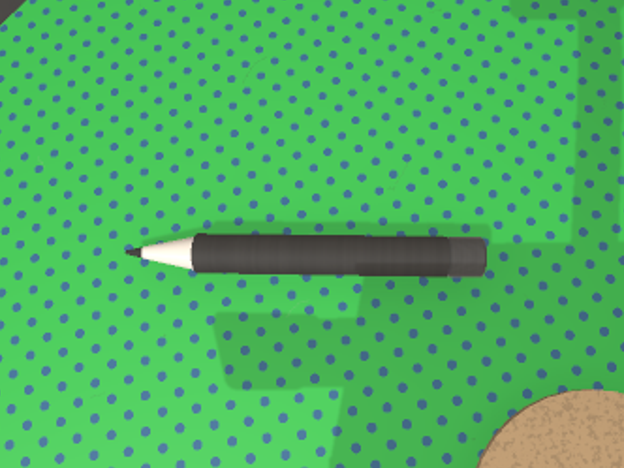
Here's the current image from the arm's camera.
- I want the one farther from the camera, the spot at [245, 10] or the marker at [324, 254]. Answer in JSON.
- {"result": "spot at [245, 10]"}
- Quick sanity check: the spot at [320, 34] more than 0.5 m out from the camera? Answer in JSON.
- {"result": false}
